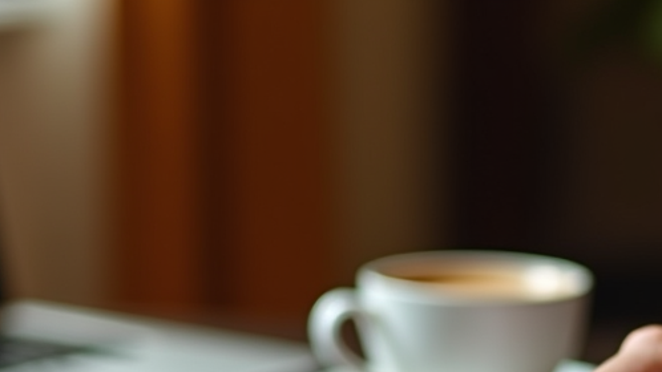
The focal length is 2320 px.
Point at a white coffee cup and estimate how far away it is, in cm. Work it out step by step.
Pixel: (457, 331)
Edges: (310, 336), (585, 326)
Span in the image = sqrt((585 - 310)**2 + (336 - 326)**2) = 275 px
Actual span ~ 10.4 cm
Depth = focal length * actual span / span in the image = 2320 * 10.4 / 275 = 87.7 cm
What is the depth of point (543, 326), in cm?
86.8
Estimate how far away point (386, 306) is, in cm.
87.0
